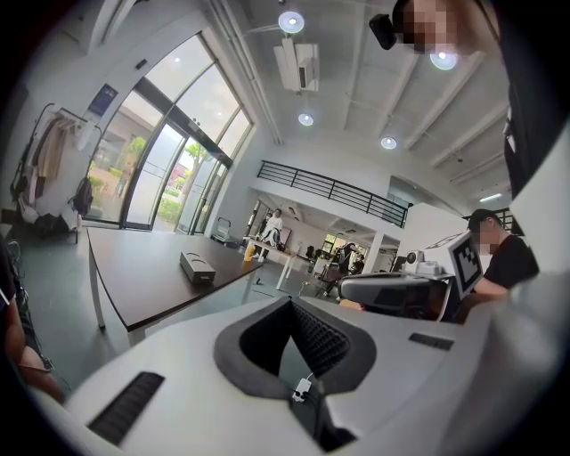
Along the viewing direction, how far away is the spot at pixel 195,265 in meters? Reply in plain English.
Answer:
The spot at pixel 195,265 sits 0.59 m from the camera.
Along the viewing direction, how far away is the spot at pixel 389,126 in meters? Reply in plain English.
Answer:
The spot at pixel 389,126 sits 3.56 m from the camera.
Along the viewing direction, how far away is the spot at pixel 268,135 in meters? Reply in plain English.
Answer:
The spot at pixel 268,135 sits 4.97 m from the camera.
